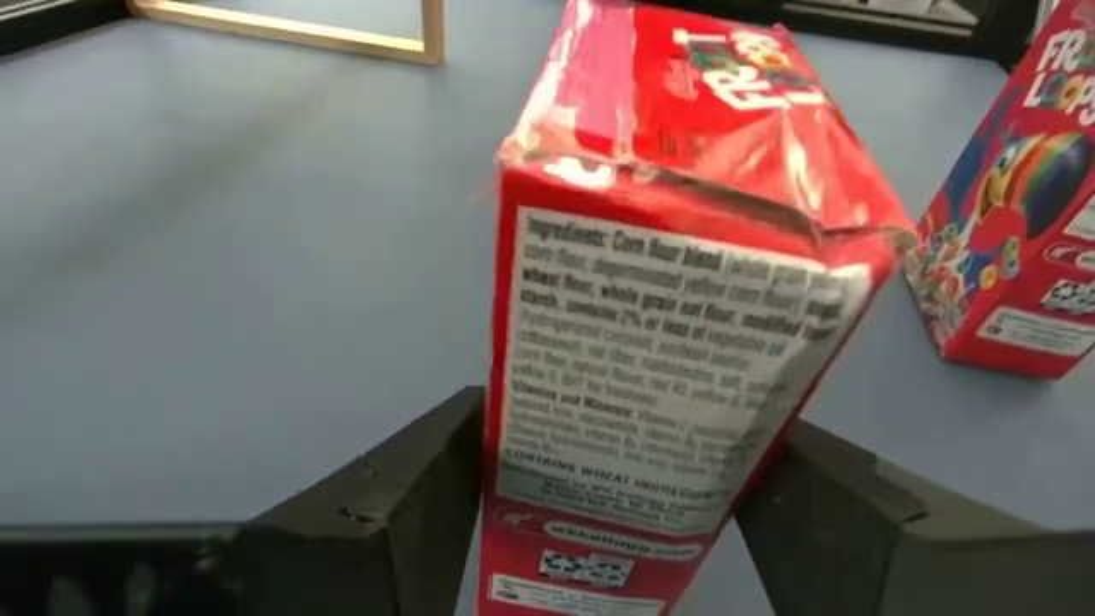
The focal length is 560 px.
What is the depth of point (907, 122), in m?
0.398
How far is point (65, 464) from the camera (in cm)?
15.3
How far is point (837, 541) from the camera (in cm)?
6.8
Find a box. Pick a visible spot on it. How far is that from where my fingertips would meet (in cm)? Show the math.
Where the fingertips would meet: at (603, 410), depth ≈ 11.0 cm
Box: at (705, 223), depth ≈ 5.2 cm
Forward = object depth - fingertip depth = 5.2 - 11.0 = -5.8 cm
Right of the fingertips ≈ 0.4 cm
Down from the fingertips ≈ -2.8 cm
Total distance = √(forward² + right² + down²) = √((-5.8)² + 0.4² + (-2.8)²) = 6.5 cm
